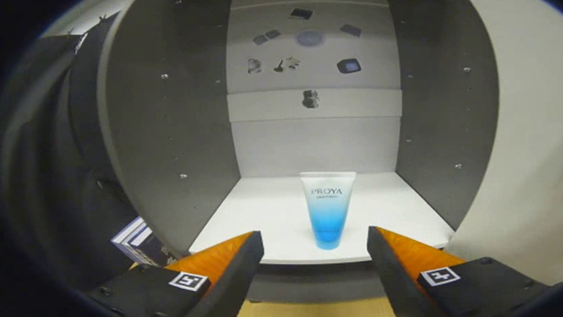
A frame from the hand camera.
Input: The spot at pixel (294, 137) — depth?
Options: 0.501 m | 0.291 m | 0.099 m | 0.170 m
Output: 0.501 m
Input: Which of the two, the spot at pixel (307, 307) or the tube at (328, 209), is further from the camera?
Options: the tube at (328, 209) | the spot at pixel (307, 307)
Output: the spot at pixel (307, 307)
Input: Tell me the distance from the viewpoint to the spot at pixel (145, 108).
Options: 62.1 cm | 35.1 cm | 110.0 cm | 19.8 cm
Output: 19.8 cm
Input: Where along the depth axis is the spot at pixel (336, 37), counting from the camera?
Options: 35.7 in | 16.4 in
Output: 16.4 in
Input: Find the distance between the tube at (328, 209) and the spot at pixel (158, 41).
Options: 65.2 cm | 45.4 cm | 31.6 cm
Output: 31.6 cm
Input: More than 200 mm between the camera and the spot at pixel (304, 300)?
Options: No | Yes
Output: Yes
